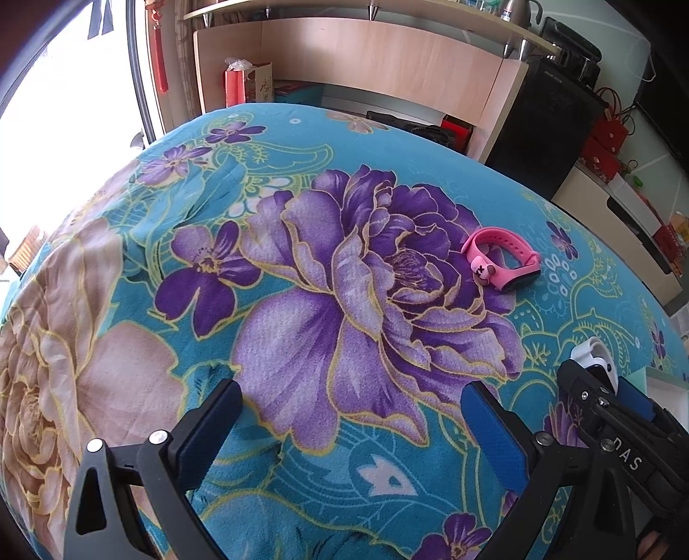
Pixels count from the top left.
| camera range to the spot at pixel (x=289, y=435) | 0.105 meters. |
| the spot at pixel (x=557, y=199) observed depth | 0.867 meters. |
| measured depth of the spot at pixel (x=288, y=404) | 0.112 meters. |
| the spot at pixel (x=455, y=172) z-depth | 0.226 meters. |
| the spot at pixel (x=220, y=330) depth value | 0.124 meters. |
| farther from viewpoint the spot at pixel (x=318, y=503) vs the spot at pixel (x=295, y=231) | The spot at pixel (x=295, y=231). |
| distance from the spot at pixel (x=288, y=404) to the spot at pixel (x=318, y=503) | 0.048 meters. |
